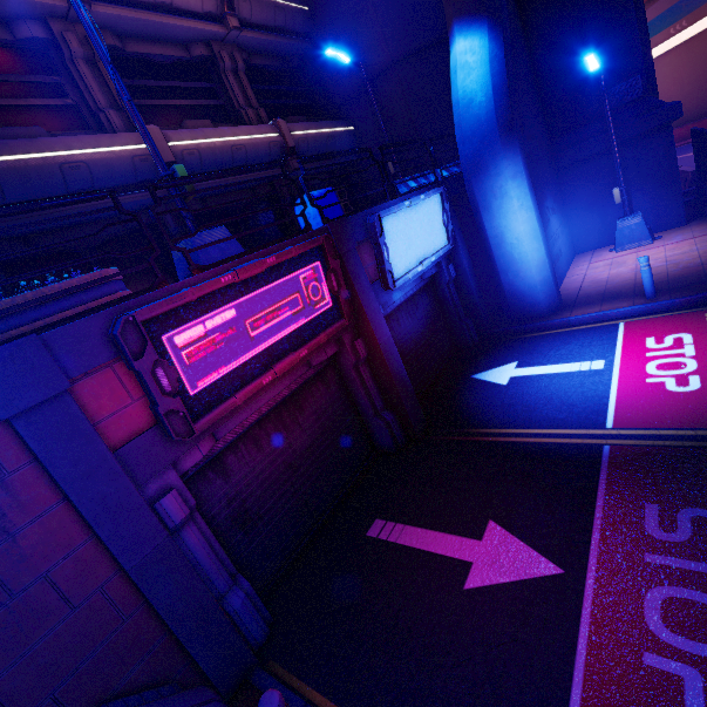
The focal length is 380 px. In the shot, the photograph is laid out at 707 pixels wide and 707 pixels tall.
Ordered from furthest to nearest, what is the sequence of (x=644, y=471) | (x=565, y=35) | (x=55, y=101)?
1. (x=565, y=35)
2. (x=55, y=101)
3. (x=644, y=471)

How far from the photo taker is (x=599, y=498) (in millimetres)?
5175

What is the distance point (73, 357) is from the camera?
12.2 ft

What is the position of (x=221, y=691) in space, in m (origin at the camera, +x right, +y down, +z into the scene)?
(-1.58, 4.01, 4.37)

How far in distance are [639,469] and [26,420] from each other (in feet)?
24.2

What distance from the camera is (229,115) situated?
1344 centimetres

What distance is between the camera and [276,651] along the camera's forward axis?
16.3 feet

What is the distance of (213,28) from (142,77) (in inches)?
123

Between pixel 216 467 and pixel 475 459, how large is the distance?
452cm

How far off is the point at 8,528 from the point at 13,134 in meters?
9.47

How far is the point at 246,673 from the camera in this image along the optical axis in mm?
4632

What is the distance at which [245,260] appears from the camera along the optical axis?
5.44m

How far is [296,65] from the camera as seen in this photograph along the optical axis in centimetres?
1605

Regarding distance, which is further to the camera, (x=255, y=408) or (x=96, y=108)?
(x=96, y=108)

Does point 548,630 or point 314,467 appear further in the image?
point 314,467

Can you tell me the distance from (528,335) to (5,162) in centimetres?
1299

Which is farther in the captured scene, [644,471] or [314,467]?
[314,467]

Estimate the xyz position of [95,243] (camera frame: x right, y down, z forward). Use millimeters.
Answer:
(-6702, -2852, 9627)

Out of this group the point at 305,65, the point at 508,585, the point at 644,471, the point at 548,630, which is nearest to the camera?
the point at 548,630

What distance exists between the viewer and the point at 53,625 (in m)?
3.56

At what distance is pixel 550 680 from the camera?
3.60 m

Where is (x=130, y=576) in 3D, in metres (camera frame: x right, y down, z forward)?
(-2.33, 2.33, 3.84)

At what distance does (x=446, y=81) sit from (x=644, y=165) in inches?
313
